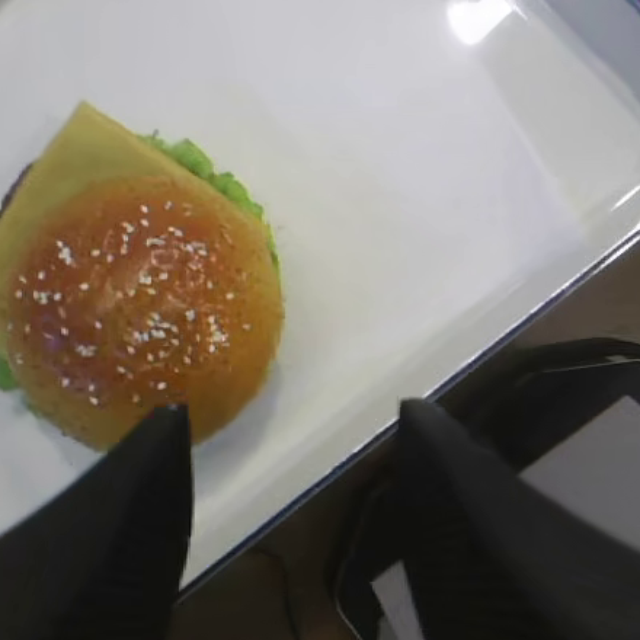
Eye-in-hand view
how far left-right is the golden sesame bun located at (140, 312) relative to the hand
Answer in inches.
Something like 1.7 inches left.

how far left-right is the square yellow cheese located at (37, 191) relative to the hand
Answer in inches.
Something like 3.3 inches left.

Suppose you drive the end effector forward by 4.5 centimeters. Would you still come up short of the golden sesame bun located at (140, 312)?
Yep

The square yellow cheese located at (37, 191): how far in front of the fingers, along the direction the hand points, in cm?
Roughly 14.3 centimeters ahead of the tips.

